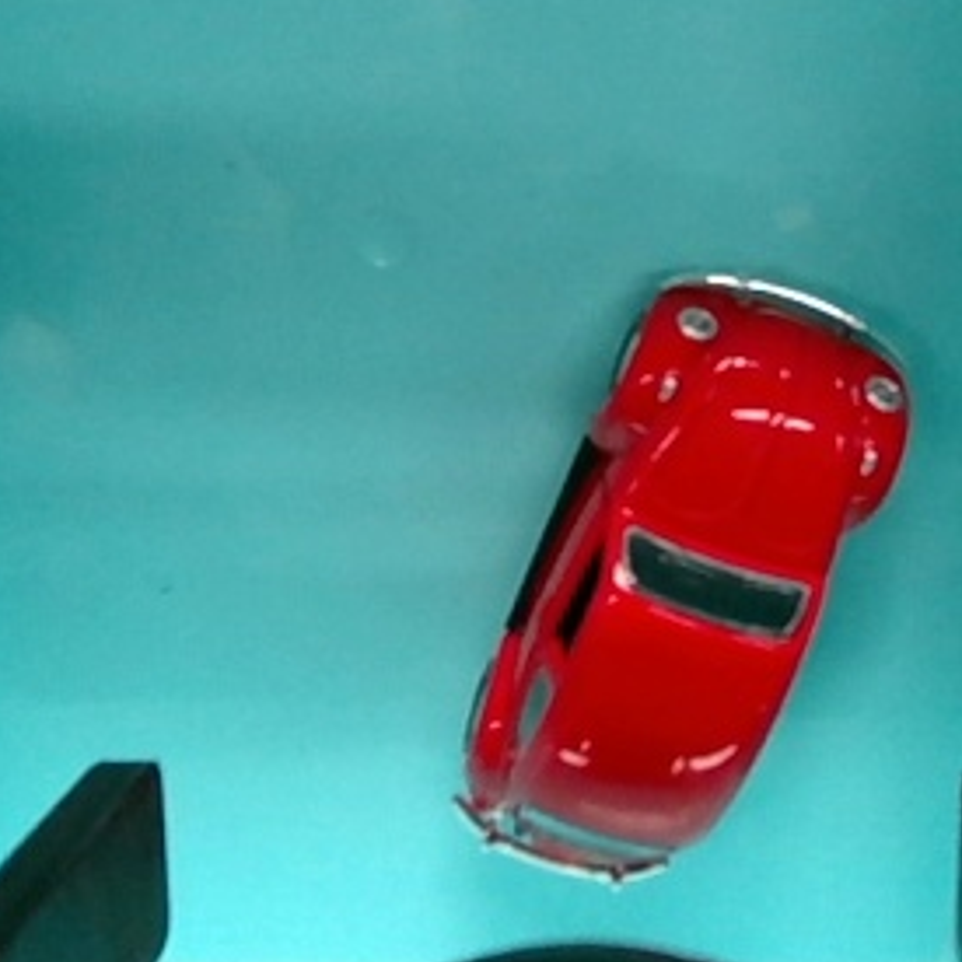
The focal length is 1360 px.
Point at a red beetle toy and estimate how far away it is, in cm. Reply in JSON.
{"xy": [750, 432], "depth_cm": 21.4}
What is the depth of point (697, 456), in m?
0.213
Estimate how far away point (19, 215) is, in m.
0.224
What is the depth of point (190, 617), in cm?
24.8
